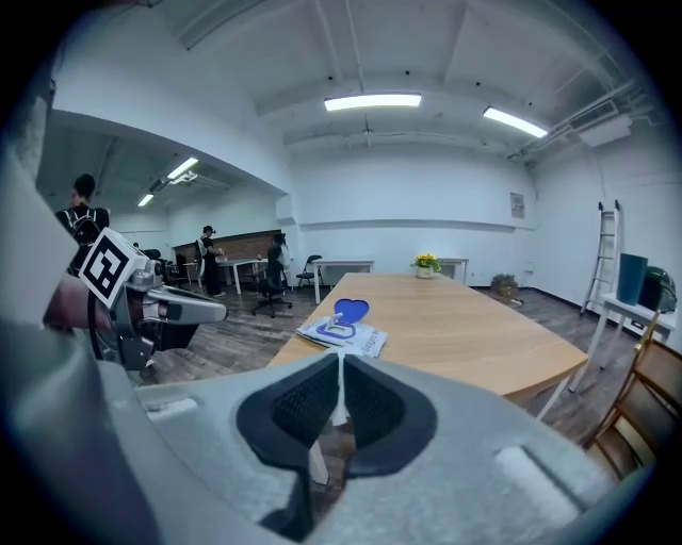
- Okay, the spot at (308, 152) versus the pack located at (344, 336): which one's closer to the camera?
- The pack located at (344, 336) is the nearer one.
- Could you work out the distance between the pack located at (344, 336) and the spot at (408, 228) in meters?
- Around 3.16 m.
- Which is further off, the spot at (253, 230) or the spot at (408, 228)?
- The spot at (253, 230) is farther.
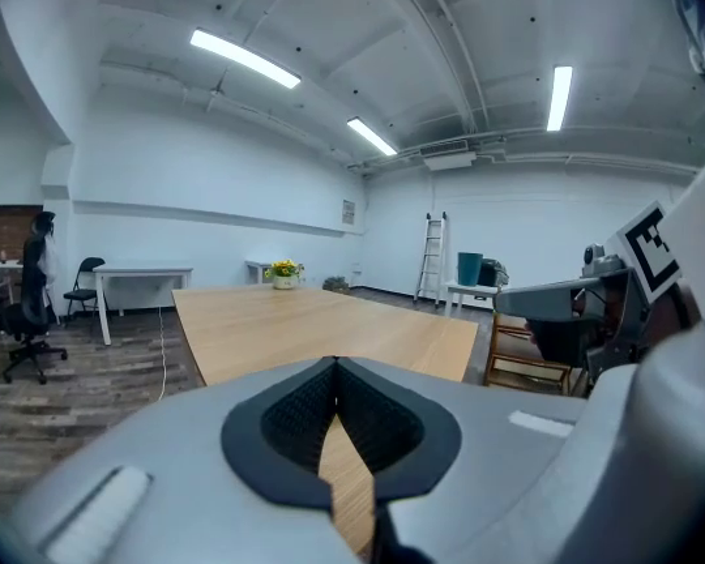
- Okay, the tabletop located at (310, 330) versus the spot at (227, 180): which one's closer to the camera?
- The tabletop located at (310, 330) is the nearer one.
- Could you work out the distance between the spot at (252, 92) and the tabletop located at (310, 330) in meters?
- Around 3.37 m.
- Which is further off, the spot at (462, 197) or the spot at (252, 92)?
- The spot at (462, 197) is farther.
